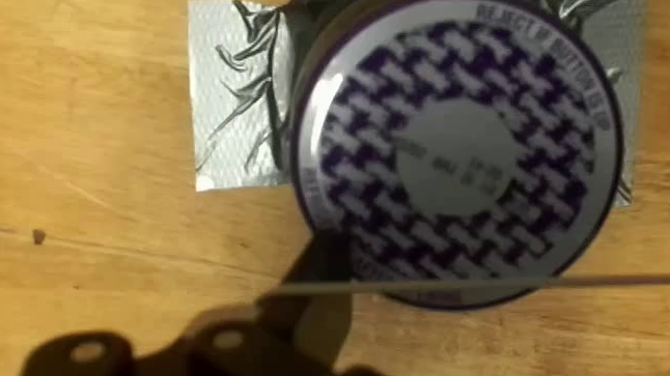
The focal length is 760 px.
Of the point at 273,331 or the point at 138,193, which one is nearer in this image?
the point at 273,331

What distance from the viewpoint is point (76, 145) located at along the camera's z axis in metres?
0.29

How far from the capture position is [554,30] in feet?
0.43

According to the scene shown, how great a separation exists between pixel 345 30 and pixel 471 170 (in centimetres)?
3.4

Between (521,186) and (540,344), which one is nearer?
(521,186)

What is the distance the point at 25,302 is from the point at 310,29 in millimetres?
152

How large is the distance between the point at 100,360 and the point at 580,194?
8.6 centimetres

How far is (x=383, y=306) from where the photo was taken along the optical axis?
11.77 inches

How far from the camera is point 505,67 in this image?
0.13 m

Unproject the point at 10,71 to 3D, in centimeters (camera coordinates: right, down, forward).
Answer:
(-11.5, -4.2, 27.9)

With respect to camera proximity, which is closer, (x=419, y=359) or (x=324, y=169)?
(x=324, y=169)

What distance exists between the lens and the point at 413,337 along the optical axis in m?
0.30

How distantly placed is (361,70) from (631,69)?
0.547ft

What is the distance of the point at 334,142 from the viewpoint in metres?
0.14

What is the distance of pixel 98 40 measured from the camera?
10.81 inches

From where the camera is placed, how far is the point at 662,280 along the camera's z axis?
283 millimetres

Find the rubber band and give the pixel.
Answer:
[642,279]

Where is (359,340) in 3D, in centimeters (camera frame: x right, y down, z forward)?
(1.0, 6.0, 30.3)
